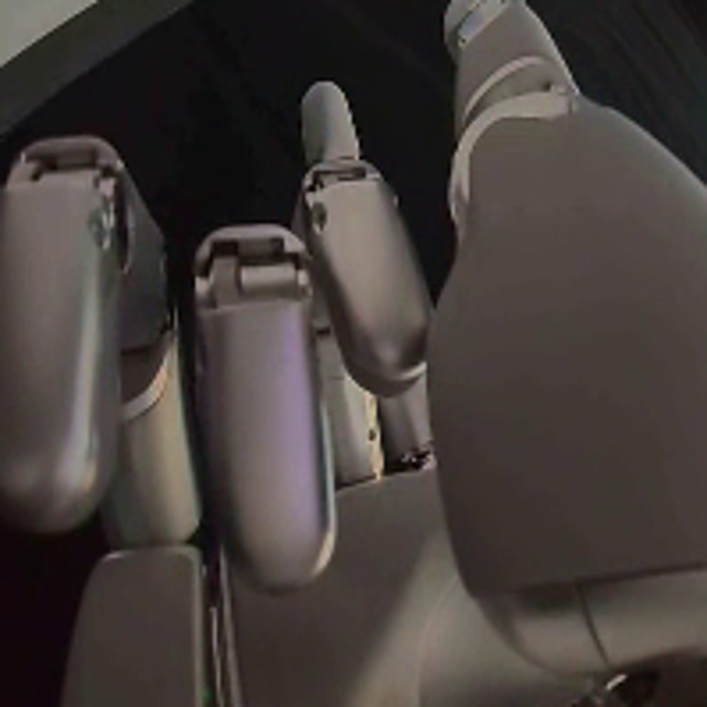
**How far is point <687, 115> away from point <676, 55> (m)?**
0.294 meters.

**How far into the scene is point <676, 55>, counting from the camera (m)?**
1.613 meters.

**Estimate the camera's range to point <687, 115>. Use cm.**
154.4 centimeters.

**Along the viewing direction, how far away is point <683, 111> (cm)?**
152.9 centimeters.

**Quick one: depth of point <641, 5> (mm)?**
1518 millimeters.

